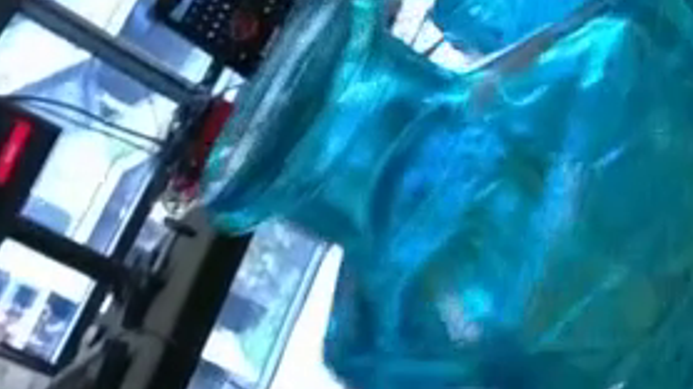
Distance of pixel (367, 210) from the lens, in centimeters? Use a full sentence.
Pixel (367, 210) lies at roughly 11.9 centimeters from the camera.

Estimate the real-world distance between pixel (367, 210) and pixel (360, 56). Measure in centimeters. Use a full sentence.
The direct distance between pixel (367, 210) and pixel (360, 56) works out to 2.2 centimeters.

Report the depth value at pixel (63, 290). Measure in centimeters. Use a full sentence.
The distance from the camera to pixel (63, 290) is 317.5 centimeters.

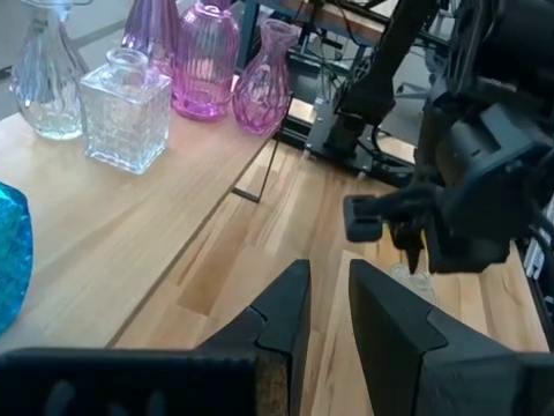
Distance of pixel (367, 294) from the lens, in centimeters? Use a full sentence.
Pixel (367, 294) lies at roughly 8.2 centimeters from the camera.

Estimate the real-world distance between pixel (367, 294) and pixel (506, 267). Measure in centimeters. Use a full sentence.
The direct distance between pixel (367, 294) and pixel (506, 267) works out to 63.6 centimeters.

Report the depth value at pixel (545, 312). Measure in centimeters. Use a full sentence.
The distance from the camera to pixel (545, 312) is 54.4 centimeters.

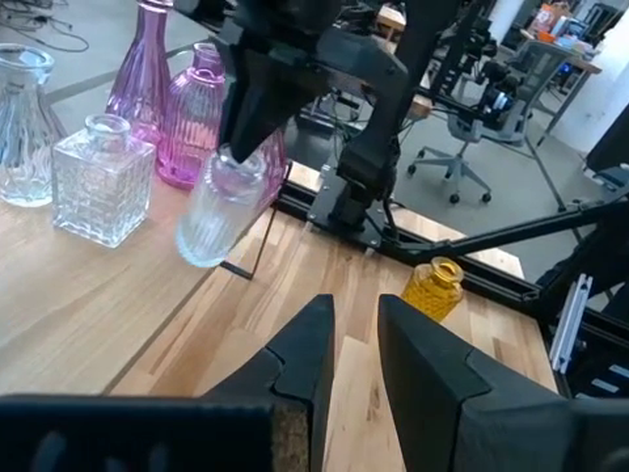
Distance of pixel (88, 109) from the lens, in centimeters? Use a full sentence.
Pixel (88, 109) lies at roughly 242.5 centimeters from the camera.

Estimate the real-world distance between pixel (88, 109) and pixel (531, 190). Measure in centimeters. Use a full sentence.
The direct distance between pixel (88, 109) and pixel (531, 190) works out to 347.6 centimeters.

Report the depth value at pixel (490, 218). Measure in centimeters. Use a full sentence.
The distance from the camera to pixel (490, 218) is 300.2 centimeters.

